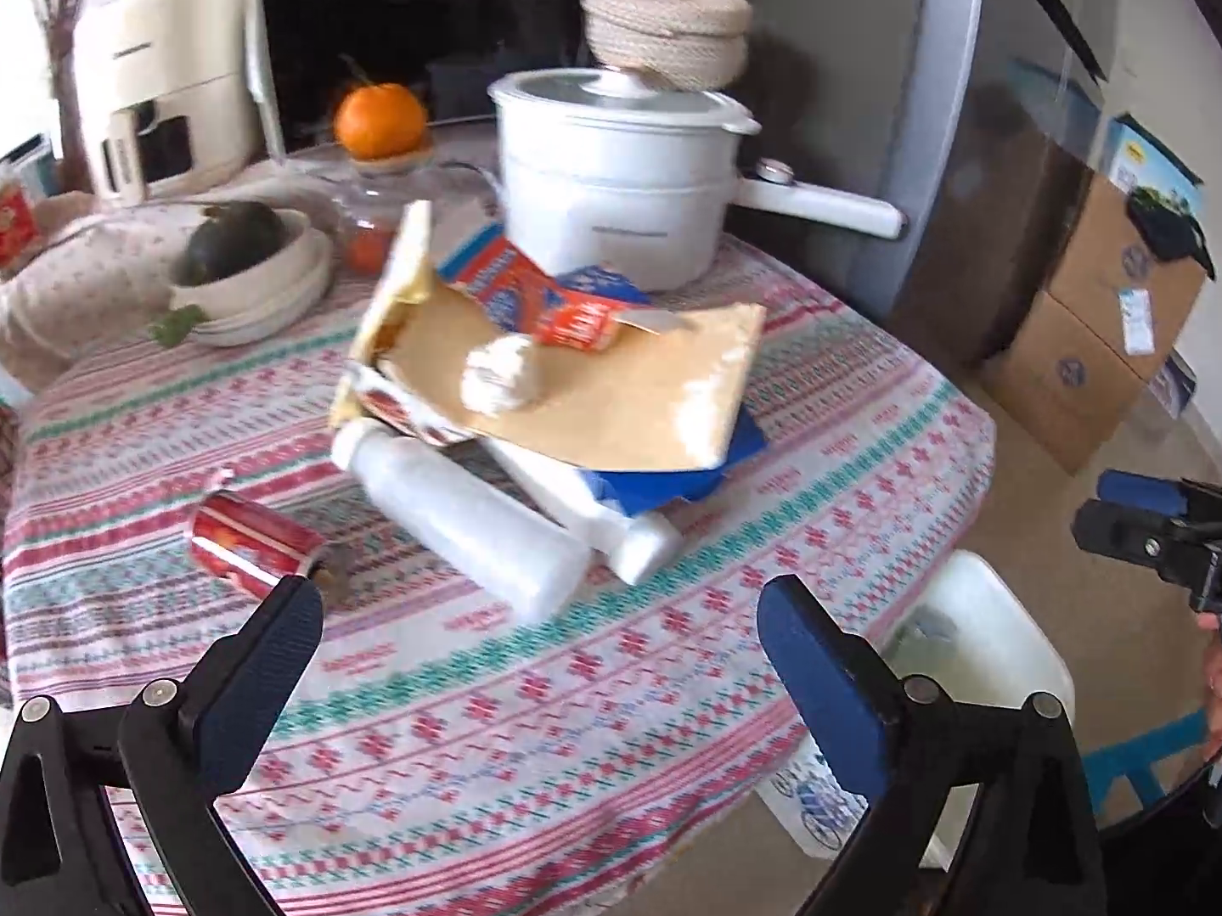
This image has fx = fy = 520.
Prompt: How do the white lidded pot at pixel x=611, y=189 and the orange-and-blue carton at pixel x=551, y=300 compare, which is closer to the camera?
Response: The orange-and-blue carton.

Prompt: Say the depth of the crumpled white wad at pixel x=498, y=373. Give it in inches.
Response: Around 10 in.

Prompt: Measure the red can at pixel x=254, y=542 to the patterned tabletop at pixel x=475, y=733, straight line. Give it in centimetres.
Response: Around 14 cm.

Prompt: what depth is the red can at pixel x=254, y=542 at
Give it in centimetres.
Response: Around 23 cm.

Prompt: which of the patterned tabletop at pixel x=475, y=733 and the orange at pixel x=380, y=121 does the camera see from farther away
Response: The orange.

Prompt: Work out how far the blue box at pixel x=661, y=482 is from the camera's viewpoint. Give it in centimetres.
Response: Around 24 cm.

